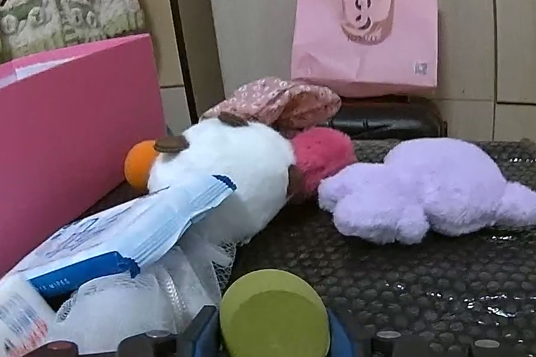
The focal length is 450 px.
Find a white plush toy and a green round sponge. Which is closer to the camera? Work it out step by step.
White plush toy: pixel (230, 166), depth: about 22.0 cm
Green round sponge: pixel (275, 329), depth: about 13.5 cm
Comparison: 13.5 < 22.0
Closer to the camera: green round sponge
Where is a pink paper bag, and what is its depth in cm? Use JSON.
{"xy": [366, 34], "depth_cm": 87.5}
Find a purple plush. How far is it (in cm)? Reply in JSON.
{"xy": [429, 190], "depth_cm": 21.3}
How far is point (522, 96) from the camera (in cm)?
93.5
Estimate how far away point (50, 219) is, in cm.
28.1
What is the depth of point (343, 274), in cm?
21.1
